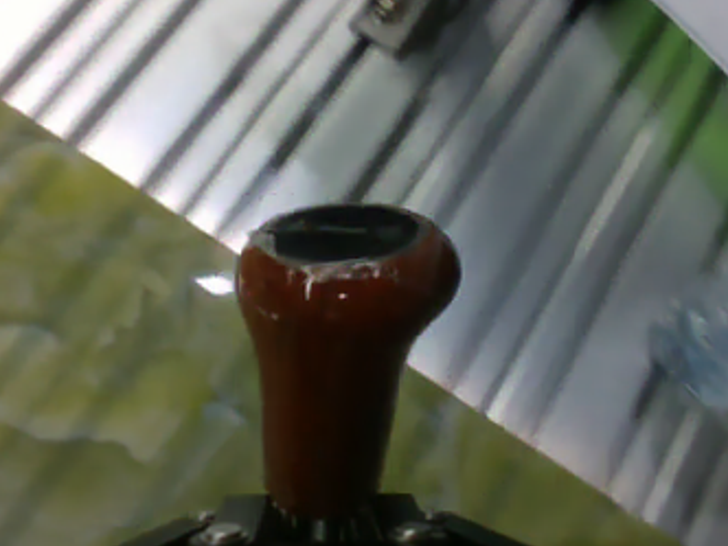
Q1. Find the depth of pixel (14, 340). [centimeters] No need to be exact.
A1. It's roughly 40 centimeters from the lens.

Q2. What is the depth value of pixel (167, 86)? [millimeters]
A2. Around 453 millimeters.

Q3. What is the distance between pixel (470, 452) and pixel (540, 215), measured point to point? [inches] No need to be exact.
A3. Estimated: 5 inches.

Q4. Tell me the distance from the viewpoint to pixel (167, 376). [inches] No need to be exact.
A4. It's roughly 16 inches from the lens.

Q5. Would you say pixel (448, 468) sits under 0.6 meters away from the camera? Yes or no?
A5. Yes

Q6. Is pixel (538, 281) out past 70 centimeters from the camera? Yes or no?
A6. No

